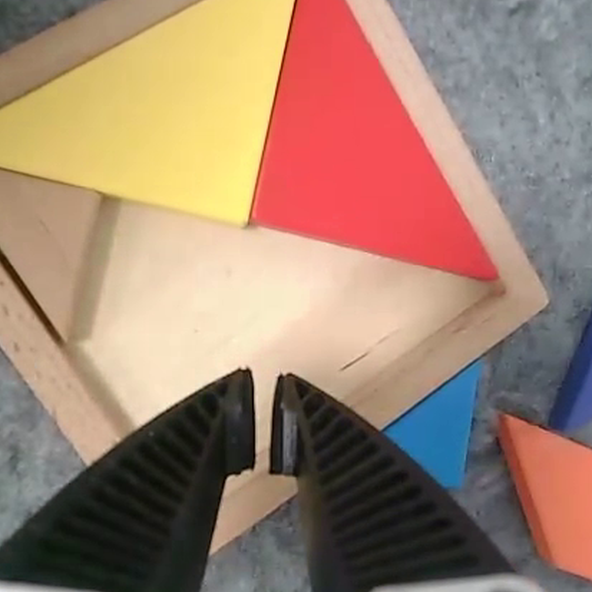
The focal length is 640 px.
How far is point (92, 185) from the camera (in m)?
0.15
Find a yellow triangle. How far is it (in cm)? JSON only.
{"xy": [151, 108], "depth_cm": 14.9}
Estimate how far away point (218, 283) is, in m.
0.16
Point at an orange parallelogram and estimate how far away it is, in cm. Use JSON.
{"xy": [566, 500], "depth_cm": 18.1}
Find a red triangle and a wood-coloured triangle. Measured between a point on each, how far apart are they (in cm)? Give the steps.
Red triangle: at (351, 165), depth: about 16.2 cm
Wood-coloured triangle: at (36, 231), depth: about 14.8 cm
Difference across the image: about 7.5 cm
Depth difference = 16.2 - 14.8 = 1.4 cm
Total distance = sqrt(difference across the image^2 + depth difference^2) = sqrt(7.5^2 + 1.4^2) = 7.6 cm
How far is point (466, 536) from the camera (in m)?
0.09
